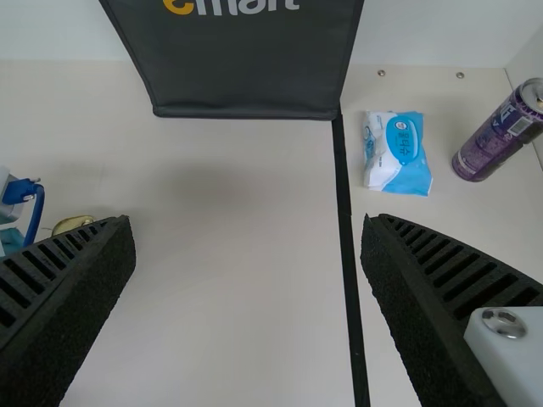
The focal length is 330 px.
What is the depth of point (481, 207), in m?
0.482
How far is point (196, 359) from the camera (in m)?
0.392
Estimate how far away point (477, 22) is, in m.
0.525
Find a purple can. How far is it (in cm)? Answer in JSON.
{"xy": [501, 135], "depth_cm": 40.6}
